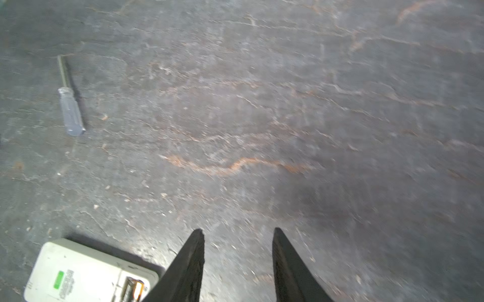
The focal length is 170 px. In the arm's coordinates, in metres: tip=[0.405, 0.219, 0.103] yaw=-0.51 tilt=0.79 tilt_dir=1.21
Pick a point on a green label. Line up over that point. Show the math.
Green label: pixel (61, 273)
Where the gripper would land: (248, 222)
Offset right in the image ≈ -0.196 m
Offset up in the image ≈ -0.047 m
Image right, in the arm's axes = (cos(yaw), sin(yaw)) = (cos(-0.51), sin(-0.51)) = (0.873, -0.488)
Image up, in the arm's axes = (-sin(yaw), cos(yaw)) = (0.488, 0.873)
Move = offset right · image right + offset up · image up = -0.196 · (0.873, -0.488) + (-0.047) · (0.488, 0.873) = (-0.194, 0.055) m
New position = tip + move = (0.405, 0.219) + (-0.194, 0.055) = (0.211, 0.274) m
Distance to move = √((-0.194)² + 0.055²) = 0.202 m
Lined up to begin with (within 0.02 m)? 0.202 ≥ 0.02, so no
